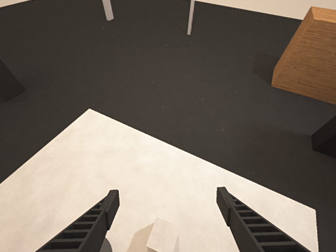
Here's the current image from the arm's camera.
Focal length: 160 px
How far is the block at (163, 237) from pixel (300, 75)? A rough figure will do.
Answer:
Approx. 2.0 m.
Work out how far pixel (300, 75) is from the camera's viewpoint. A rough figure will do.
Answer:
Approx. 1.6 m.
Quick one: depth of pixel (181, 103)? A rough figure will do.
Answer:
Approx. 1.6 m.
In this picture, how far from the camera is the block at (163, 237)? A rough figure will do.
Answer:
Approx. 0.3 m.
What's the distance to pixel (304, 137) from the camera position? A rough figure will do.
Answer:
Approx. 1.3 m.
What's the distance from my viewpoint to pixel (25, 70)? A rough figure will do.
Answer:
Approx. 1.8 m.
Find the real distance, not the image one, between pixel (304, 137) and pixel (91, 130). A rough figure will do.
Answer:
Approx. 1.6 m.
Not the pixel distance, the real one: how far is pixel (181, 103) from pixel (25, 70)? A rough figure will do.
Answer:
Approx. 1.8 m.
